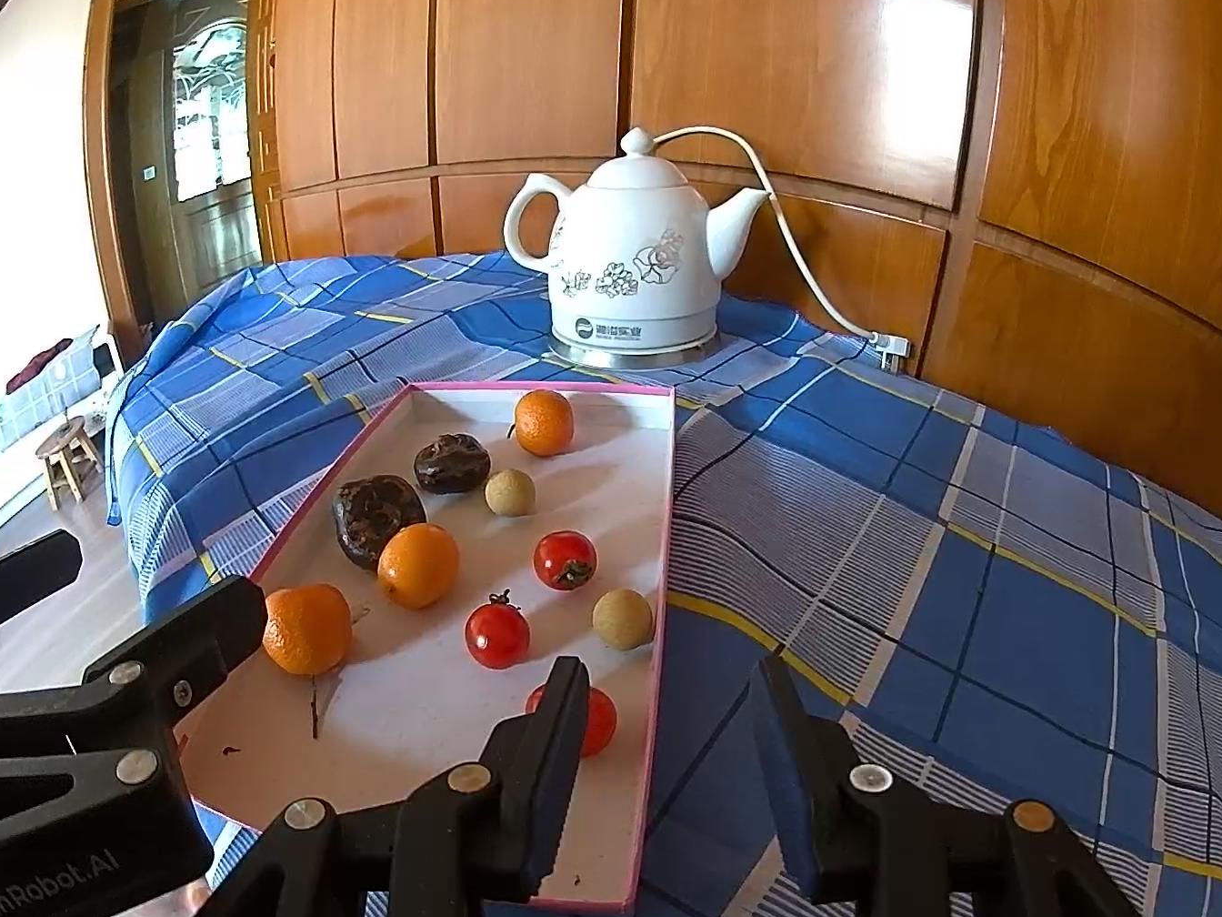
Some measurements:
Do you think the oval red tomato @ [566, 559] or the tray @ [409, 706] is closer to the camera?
The tray.
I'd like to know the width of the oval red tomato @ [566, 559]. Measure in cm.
~2.8 centimetres.
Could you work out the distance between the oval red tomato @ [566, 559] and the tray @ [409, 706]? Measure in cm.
~9.1 centimetres.
